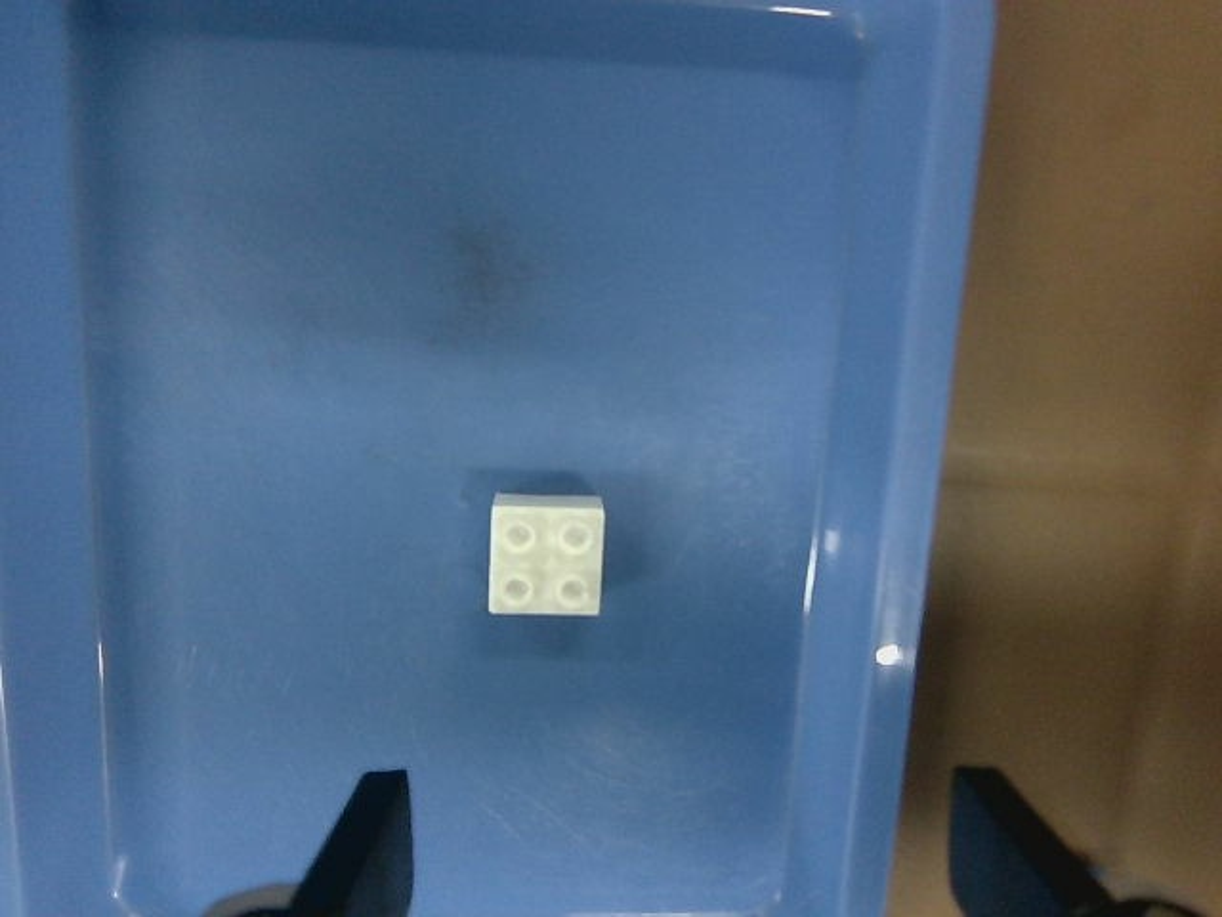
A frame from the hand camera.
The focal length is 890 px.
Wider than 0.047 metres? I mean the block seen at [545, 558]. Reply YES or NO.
NO
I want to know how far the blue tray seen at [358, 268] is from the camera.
25.4 centimetres
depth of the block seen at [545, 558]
25.3 centimetres
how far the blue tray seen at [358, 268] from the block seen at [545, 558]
9.9 centimetres
